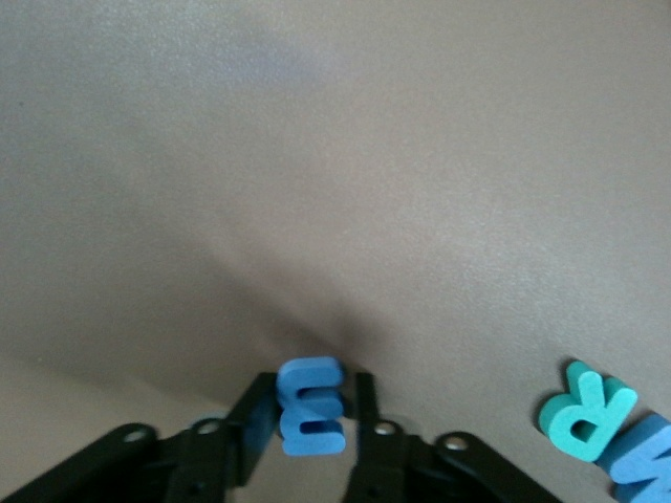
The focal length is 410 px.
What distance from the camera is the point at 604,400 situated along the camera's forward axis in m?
0.152

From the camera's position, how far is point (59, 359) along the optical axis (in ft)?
0.491

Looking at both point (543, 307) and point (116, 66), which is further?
point (543, 307)

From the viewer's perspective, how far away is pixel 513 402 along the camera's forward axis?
0.159 meters

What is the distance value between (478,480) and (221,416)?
99 mm

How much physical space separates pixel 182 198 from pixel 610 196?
15.0 cm

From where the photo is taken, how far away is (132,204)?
0.456 feet

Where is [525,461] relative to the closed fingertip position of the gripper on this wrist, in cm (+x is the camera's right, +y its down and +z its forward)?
(8.7, 2.2, 0.1)

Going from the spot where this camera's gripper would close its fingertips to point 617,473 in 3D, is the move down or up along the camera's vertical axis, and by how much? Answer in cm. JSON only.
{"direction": "down", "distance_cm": 2.3}

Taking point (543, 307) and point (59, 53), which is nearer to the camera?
point (59, 53)

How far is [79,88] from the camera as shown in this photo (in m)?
0.131

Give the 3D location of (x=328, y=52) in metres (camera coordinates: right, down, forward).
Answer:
(-0.003, -0.066, 0.131)

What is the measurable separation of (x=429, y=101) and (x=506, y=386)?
111mm

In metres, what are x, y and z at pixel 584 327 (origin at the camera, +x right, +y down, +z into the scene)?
(0.093, 0.027, 0.153)

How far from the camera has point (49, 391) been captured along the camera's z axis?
152 mm

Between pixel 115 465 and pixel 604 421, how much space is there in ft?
0.544

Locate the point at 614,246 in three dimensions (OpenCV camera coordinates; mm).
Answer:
(101, -3, 147)

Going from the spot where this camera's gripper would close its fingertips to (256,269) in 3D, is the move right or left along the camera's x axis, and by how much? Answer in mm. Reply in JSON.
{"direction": "left", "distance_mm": 19}

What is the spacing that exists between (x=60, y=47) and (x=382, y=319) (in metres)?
0.140

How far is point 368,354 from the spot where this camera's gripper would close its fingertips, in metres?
0.035

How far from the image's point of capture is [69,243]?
141 millimetres

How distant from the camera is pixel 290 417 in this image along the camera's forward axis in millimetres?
151

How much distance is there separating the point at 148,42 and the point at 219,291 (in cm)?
8.5

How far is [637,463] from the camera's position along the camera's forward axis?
0.158 m
